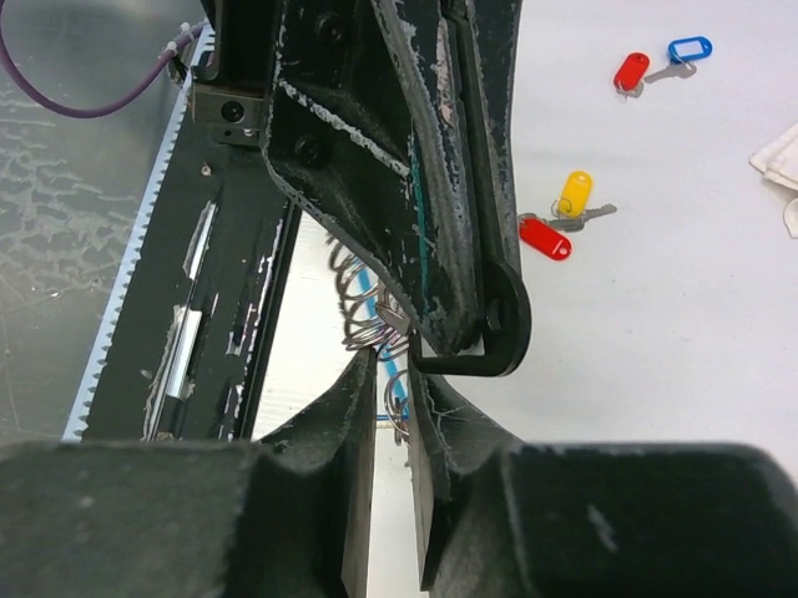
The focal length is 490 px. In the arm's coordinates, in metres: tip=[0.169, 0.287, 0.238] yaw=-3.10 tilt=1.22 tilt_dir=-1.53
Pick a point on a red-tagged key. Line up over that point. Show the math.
Red-tagged key: at (632, 69)
Spot straight below the gripper: (392, 355)
Error right in the image ≈ 0.228 m
Error up in the image ≈ 0.324 m
Image right, in the arm's axes = (cos(yaw), sin(yaw)) = (cos(-3.10), sin(-3.10)) = (-0.999, -0.042)
Image up, in the arm's axes = (-sin(yaw), cos(yaw)) = (0.042, -0.999)
Move = error right · image right + error up · image up = 0.228 · (-0.999, -0.042) + 0.324 · (0.042, -0.999) = (-0.214, -0.333) m
New position = tip + move = (0.169, 0.287) + (-0.214, -0.333) = (-0.045, -0.046) m
Distance to move = √((-0.214)² + (-0.333)²) = 0.396 m
Lined up before the move (within 0.02 m)? 0.396 ≥ 0.02, so no
